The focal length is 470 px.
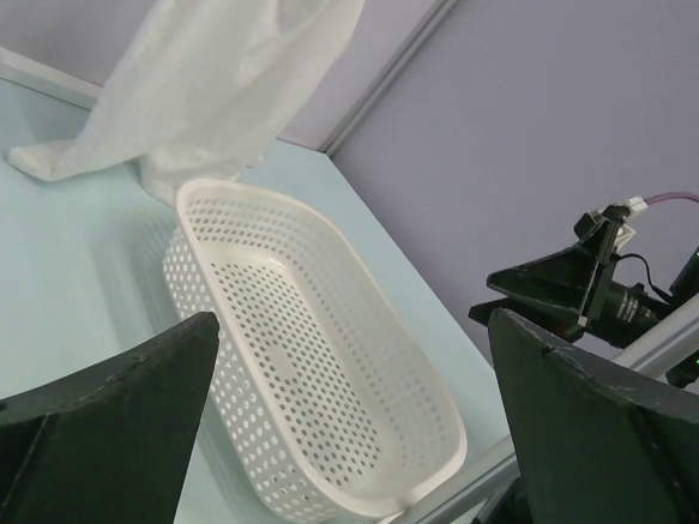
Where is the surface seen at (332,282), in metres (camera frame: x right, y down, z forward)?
(-0.021, 0.026, 0.591)

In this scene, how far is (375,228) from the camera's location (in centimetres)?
92.8

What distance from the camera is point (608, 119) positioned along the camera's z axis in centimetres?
78.0

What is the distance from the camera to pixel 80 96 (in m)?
0.552

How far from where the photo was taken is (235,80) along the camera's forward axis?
1.553 feet

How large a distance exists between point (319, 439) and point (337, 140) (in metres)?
0.755

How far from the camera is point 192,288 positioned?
401 mm

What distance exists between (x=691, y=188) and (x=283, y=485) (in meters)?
0.750

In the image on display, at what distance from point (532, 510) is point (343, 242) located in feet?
1.597

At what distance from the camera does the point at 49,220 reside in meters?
0.425

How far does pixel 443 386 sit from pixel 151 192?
1.301ft

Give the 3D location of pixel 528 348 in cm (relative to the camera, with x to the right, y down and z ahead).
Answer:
(4.5, 2.2, 11.6)

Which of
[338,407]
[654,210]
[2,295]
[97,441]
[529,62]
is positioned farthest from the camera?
[529,62]

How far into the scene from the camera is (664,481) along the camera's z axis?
0.064m

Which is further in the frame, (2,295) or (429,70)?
(429,70)

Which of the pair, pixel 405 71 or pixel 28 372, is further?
pixel 405 71

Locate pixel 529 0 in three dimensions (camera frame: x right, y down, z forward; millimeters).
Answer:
(330, -479, 848)

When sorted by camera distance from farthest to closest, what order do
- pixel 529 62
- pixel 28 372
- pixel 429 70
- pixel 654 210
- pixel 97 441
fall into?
pixel 429 70 → pixel 529 62 → pixel 654 210 → pixel 28 372 → pixel 97 441

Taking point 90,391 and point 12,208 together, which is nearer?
point 90,391

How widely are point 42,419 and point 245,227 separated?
495 mm

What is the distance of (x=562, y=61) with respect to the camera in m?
0.818

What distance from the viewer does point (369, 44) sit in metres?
0.905

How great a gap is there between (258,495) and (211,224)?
281 millimetres
